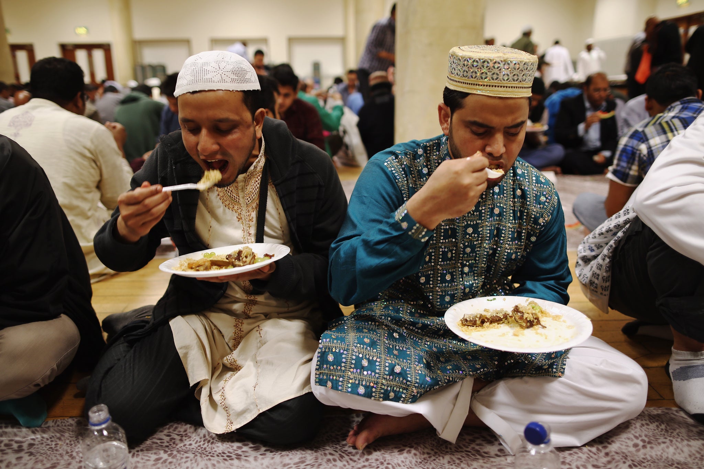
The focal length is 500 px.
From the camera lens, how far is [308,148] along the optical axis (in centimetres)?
184

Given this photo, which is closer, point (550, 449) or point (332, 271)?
point (550, 449)

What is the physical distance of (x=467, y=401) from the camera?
5.27 ft

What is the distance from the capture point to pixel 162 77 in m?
14.5

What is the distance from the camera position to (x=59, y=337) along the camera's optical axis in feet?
5.78

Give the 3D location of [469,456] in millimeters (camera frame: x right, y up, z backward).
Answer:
(372, -702, -1564)

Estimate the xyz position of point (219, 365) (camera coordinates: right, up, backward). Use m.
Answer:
(-0.48, -0.48, -1.80)

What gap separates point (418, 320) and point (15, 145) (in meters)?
1.52

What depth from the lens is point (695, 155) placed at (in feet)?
5.52

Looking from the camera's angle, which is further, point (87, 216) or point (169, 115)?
point (169, 115)

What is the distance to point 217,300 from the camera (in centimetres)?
177

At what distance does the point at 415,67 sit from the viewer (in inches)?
172

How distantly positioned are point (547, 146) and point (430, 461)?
5829mm

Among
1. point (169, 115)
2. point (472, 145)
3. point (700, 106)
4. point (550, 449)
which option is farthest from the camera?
point (169, 115)

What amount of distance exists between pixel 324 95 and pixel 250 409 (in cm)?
1036

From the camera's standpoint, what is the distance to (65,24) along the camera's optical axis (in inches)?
632

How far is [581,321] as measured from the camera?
148cm

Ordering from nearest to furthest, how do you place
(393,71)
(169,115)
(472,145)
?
(472,145) → (169,115) → (393,71)

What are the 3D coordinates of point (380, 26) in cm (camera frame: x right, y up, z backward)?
(37, 276, -658)

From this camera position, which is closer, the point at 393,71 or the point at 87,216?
the point at 87,216

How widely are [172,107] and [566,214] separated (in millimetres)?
3617

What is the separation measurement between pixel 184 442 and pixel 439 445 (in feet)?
2.76

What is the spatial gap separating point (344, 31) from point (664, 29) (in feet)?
40.7
